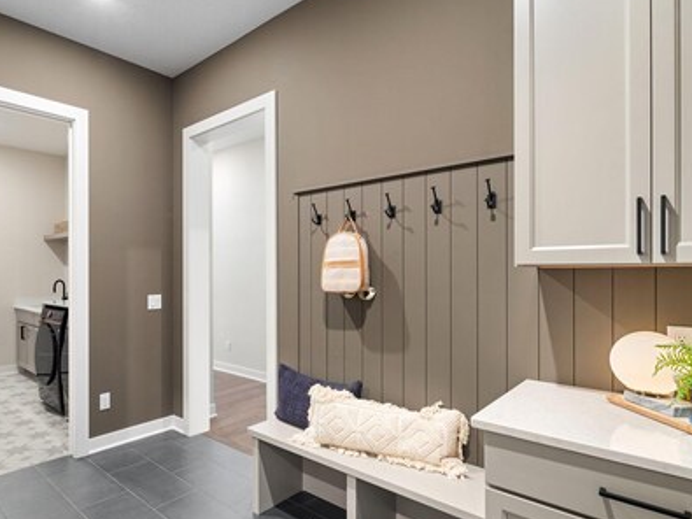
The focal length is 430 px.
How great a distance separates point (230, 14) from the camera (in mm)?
2657

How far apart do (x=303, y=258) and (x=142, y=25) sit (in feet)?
6.05

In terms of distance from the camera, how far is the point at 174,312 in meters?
3.34

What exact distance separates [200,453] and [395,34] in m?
2.83

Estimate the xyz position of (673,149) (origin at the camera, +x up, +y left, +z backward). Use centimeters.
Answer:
(30, -88, -134)

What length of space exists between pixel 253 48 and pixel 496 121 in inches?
69.4

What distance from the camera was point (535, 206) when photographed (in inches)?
61.1

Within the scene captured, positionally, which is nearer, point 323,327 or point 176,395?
point 323,327

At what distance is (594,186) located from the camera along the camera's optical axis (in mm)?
1453

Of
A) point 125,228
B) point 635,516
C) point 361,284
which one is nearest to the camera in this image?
point 635,516

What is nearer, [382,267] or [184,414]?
[382,267]

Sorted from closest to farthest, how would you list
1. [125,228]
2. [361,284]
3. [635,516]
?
1. [635,516]
2. [361,284]
3. [125,228]

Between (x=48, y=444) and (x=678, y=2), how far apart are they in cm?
398

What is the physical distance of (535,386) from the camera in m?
1.70

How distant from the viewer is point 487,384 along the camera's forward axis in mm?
1875

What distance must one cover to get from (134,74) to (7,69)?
0.86 meters

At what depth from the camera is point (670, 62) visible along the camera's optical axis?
4.40 feet

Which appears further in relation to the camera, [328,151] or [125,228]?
[125,228]

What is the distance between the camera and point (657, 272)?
1.60 metres

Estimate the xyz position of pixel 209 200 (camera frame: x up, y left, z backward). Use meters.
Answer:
(0.47, 1.12, -3.36)

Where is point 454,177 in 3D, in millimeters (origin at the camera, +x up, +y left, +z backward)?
(353, -451, -1984)

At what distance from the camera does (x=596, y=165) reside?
1451mm

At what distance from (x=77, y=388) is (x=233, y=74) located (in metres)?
2.41
